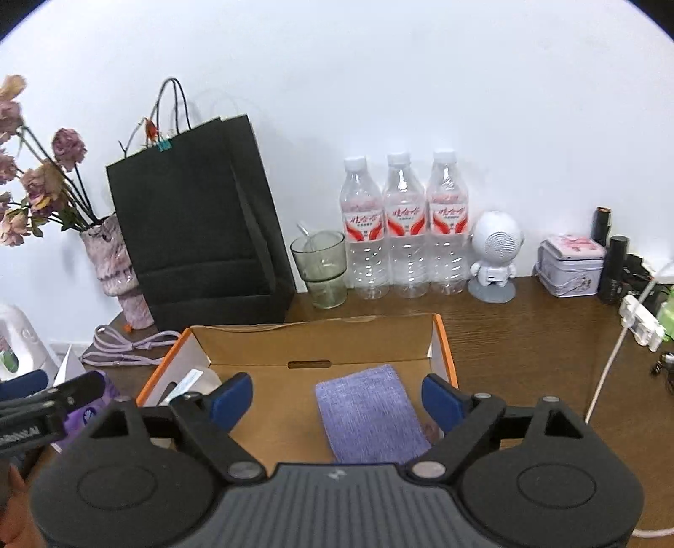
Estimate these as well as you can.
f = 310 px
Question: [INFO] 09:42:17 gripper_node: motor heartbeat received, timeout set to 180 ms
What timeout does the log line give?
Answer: The timeout is set to 180 ms.

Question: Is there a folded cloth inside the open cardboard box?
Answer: Yes, there is.

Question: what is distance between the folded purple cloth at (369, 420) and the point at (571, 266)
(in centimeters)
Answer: approx. 39.1cm

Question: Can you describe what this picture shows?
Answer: A robot gripper faces a brown table holding an open cardboard box with a purple cloth, a black paper bag, a glass, three water bottles, a vase of flowers and some small items against a white wall.

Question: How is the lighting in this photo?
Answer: Bright and fairly even.

